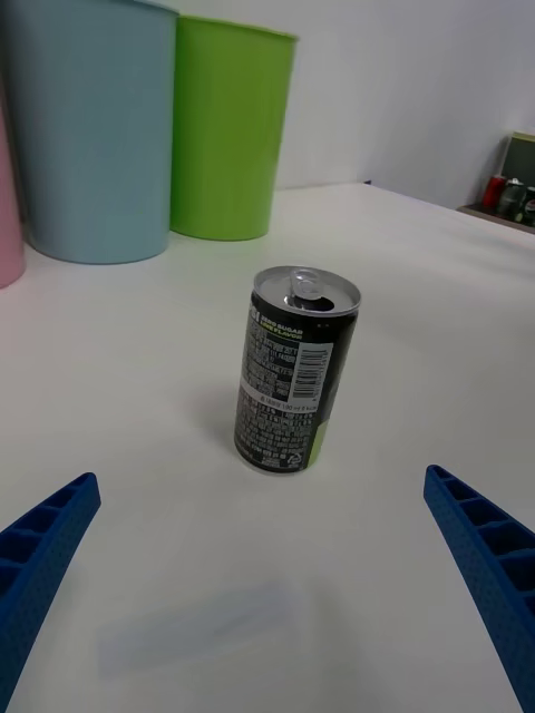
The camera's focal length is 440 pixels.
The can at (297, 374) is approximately 5 centimeters in width.
